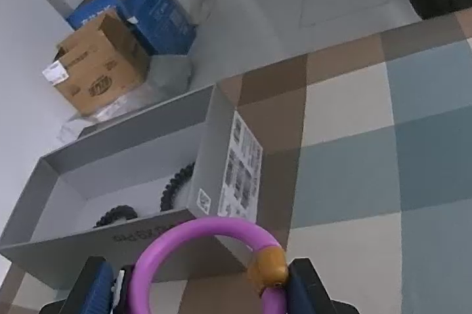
Moving sideways at a steady speed, the grey box located at (122, 163) would exit the picture quickest by heading which way, left or right? Format: JSON
Answer:
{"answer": "left"}
Does dragging the cardboard box located at (100, 62) leftward take it away from the middle of the image? Format: JSON
Answer:
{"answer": "yes"}
